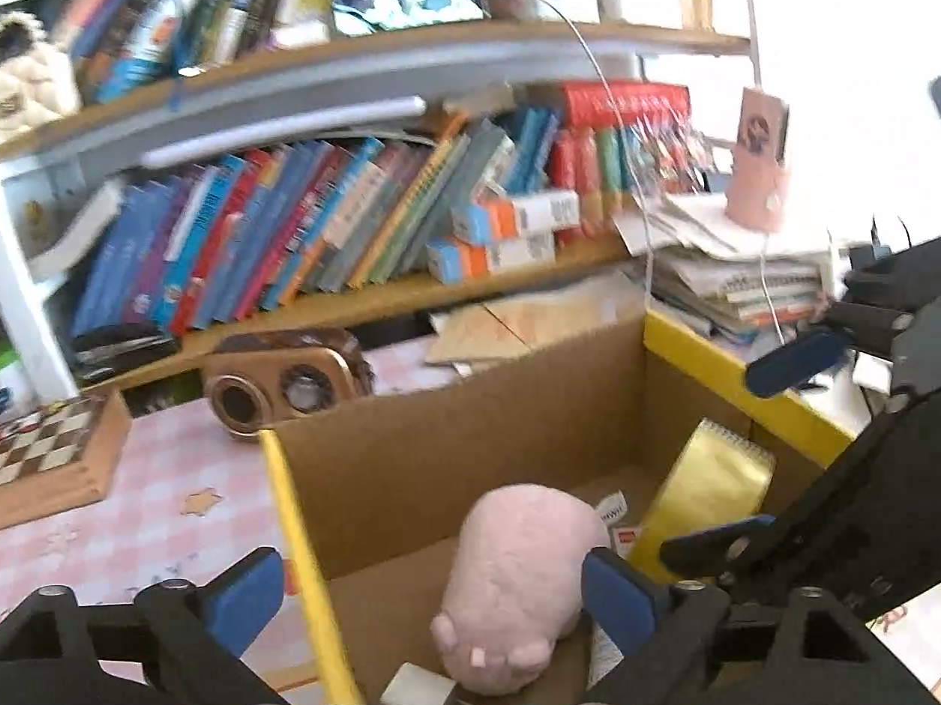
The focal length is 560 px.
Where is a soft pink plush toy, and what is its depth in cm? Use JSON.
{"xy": [519, 592], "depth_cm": 23.0}
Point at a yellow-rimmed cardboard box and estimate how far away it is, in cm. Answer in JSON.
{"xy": [601, 374], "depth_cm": 32.4}
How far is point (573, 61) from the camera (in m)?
0.700
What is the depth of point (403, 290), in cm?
62.4
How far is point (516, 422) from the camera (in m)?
0.317
